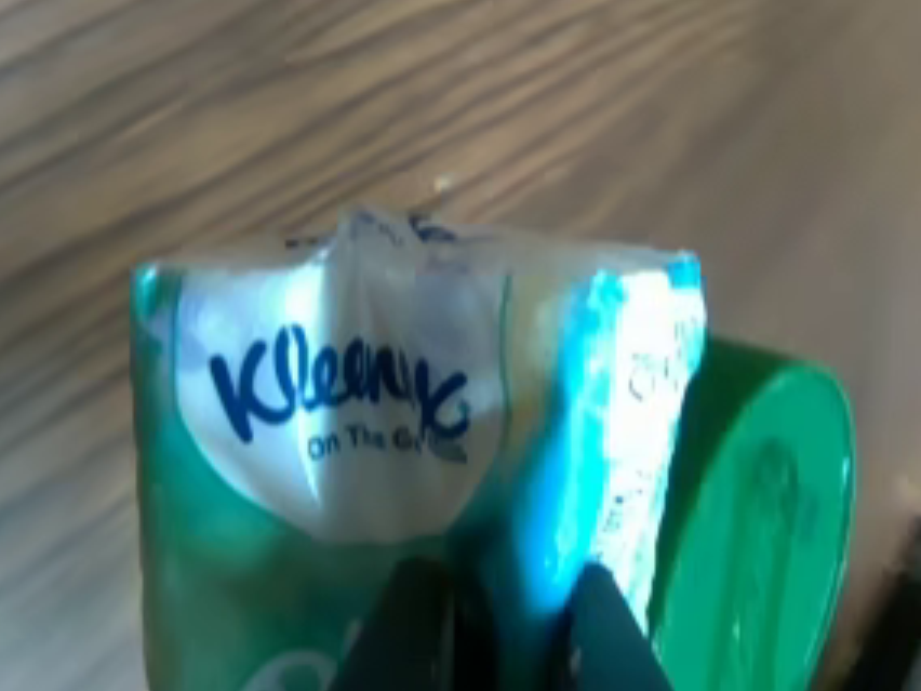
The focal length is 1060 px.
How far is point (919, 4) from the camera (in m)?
0.415
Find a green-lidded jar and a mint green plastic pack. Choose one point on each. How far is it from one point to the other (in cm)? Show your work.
Green-lidded jar: at (757, 530), depth ≈ 14.8 cm
Mint green plastic pack: at (410, 377), depth ≈ 8.9 cm
Difference in the image plane ≈ 5.3 cm
Depth difference = 14.8 - 8.9 = 5.9 cm
Total distance = √(difference in the image plane² + depth difference²) = √(5.3² + 5.9²) = 7.9 cm
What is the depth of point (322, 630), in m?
0.093
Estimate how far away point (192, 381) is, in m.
0.093
